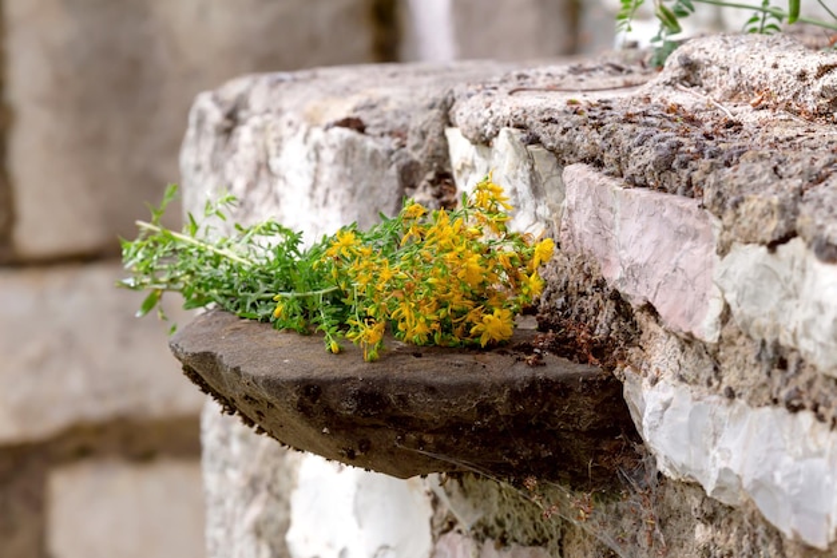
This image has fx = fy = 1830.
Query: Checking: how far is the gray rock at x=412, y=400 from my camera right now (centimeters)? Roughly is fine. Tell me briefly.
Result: The gray rock at x=412, y=400 appears at a camera distance of 116 cm.
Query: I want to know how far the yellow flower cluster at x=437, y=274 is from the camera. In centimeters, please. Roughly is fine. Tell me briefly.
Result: The yellow flower cluster at x=437, y=274 is at a depth of 119 cm.
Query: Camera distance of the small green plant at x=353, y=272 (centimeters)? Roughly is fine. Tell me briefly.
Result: The range from the camera to the small green plant at x=353, y=272 is 123 cm.
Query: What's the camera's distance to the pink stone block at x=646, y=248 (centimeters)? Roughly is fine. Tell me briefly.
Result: The distance from the camera to the pink stone block at x=646, y=248 is 113 cm.
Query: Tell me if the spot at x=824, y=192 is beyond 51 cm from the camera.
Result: yes
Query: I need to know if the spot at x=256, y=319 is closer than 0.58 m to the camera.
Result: no
